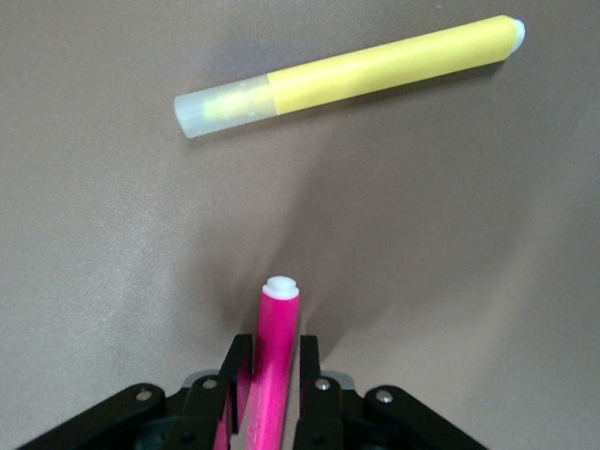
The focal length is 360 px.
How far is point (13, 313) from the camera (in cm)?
14.8
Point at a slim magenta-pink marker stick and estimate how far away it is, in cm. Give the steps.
Position in the image: (279, 299)
Edge pixels: (255, 361), (290, 365)
Span in pixels = √((290 − 255)² + (365 − 361)²) = 35 px
True span ≈ 1.5 cm
Distance from the camera = focal length × true span / span in pixels = 360 × 1.5 / 35 = 15.4 cm
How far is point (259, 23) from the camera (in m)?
0.136
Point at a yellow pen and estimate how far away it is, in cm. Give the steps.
Position in the image: (482, 42)
Edge pixels: (177, 118), (524, 32)
Span in pixels = √((524 − 177)² + (118 − 32)²) = 357 px
True span ≈ 13.1 cm
Distance from the camera = focal length × true span / span in pixels = 360 × 13.1 / 357 = 13.2 cm
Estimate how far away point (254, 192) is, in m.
0.147
